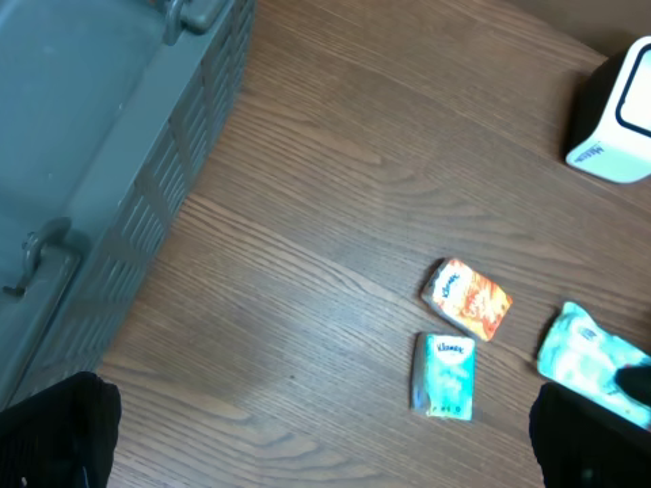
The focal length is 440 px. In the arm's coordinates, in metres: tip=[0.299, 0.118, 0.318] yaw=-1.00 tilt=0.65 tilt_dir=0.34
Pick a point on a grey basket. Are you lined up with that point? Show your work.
Grey basket: pixel (58, 96)
Going straight down, the gripper lands at: (259, 342)
Error right in the picture ≈ -0.188 m
Error up in the picture ≈ 0.216 m
Picture right, in the arm's axes = (cos(yaw), sin(yaw)) = (cos(-1.00), sin(-1.00)) = (0.540, -0.841)
Picture up, in the arm's axes = (-sin(yaw), cos(yaw)) = (0.841, 0.540)
Move = error right × picture right + error up × picture up = -0.188 × (0.540, -0.841) + 0.216 × (0.841, 0.540) = (0.080, 0.275) m
New position = tip + move = (0.299, 0.118) + (0.080, 0.275) = (0.379, 0.393) m
Length of the move = √(0.080² + 0.275²) = 0.286 m
Lined up (within 0.02 m)? 0.286 ≥ 0.02, so no
